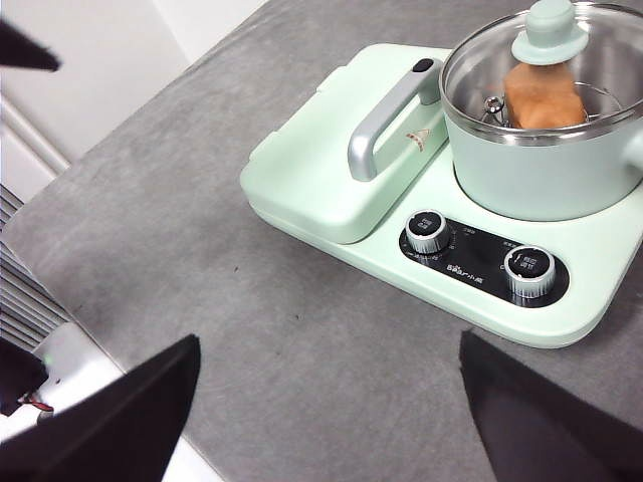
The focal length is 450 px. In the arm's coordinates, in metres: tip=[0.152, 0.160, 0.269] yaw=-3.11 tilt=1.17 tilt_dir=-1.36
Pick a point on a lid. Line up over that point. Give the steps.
Lid: at (548, 70)
Going straight down, the gripper lands: below the picture
Gap right in the picture ~ 0.128 m
Gap up in the picture ~ 0.250 m
Picture right, in the arm's axes = (cos(yaw), sin(yaw)) = (cos(-3.11), sin(-3.11)) = (-1.000, -0.032)
Picture up, in the arm's axes = (-sin(yaw), cos(yaw)) = (0.032, -1.000)
Move = gap right * picture right + gap up * picture up = 0.128 * (-1.000, -0.032) + 0.250 * (0.032, -1.000) = (-0.120, -0.254) m
Target = tip + move = (0.152, 0.160) + (-0.120, -0.254) = (0.032, -0.094) m
Length of the move = sqrt((-0.120)**2 + (-0.254)**2) = 0.281 m
Already lined up (within 0.02 m)? 0.281 >= 0.02, so no
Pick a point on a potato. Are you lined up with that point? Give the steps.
Potato: at (543, 95)
Going straight down, the gripper lands: below the picture
Gap right in the picture ~ 0.121 m
Gap up in the picture ~ 0.237 m
Picture right, in the arm's axes = (cos(yaw), sin(yaw)) = (cos(-3.11), sin(-3.11)) = (-1.000, -0.032)
Picture up, in the arm's axes = (-sin(yaw), cos(yaw)) = (0.032, -1.000)
Move = gap right * picture right + gap up * picture up = 0.121 * (-1.000, -0.032) + 0.237 * (0.032, -1.000) = (-0.113, -0.241) m
Target = tip + move = (0.152, 0.160) + (-0.113, -0.241) = (0.039, -0.081) m
Length of the move = sqrt((-0.113)**2 + (-0.241)**2) = 0.266 m
Lined up (within 0.02 m)? 0.266 >= 0.02, so no
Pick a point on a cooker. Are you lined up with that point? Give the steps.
Cooker: at (472, 291)
Going straight down, the gripper lands: below the picture
Gap right in the picture ~ 0.040 m
Gap up in the picture ~ 0.146 m
Picture right, in the arm's axes = (cos(yaw), sin(yaw)) = (cos(-3.11), sin(-3.11)) = (-1.000, -0.032)
Picture up, in the arm's axes = (-sin(yaw), cos(yaw)) = (0.032, -1.000)
Move = gap right * picture right + gap up * picture up = 0.040 * (-1.000, -0.032) + 0.146 * (0.032, -1.000) = (-0.035, -0.147) m
Target = tip + move = (0.152, 0.160) + (-0.035, -0.147) = (0.117, 0.013) m
Length of the move = sqrt((-0.035)**2 + (-0.147)**2) = 0.151 m
Lined up (within 0.02 m)? 0.151 >= 0.02, so no
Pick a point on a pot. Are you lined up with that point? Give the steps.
Pot: at (548, 166)
Going straight down, the gripper lands: below the picture
Gap right in the picture ~ 0.108 m
Gap up in the picture ~ 0.191 m
Picture right, in the arm's axes = (cos(yaw), sin(yaw)) = (cos(-3.11), sin(-3.11)) = (-1.000, -0.032)
Picture up, in the arm's axes = (-sin(yaw), cos(yaw)) = (0.032, -1.000)
Move = gap right * picture right + gap up * picture up = 0.108 * (-1.000, -0.032) + 0.191 * (0.032, -1.000) = (-0.102, -0.194) m
Target = tip + move = (0.152, 0.160) + (-0.102, -0.194) = (0.050, -0.034) m
Length of the move = sqrt((-0.102)**2 + (-0.194)**2) = 0.219 m
Lined up (within 0.02 m)? 0.219 >= 0.02, so no
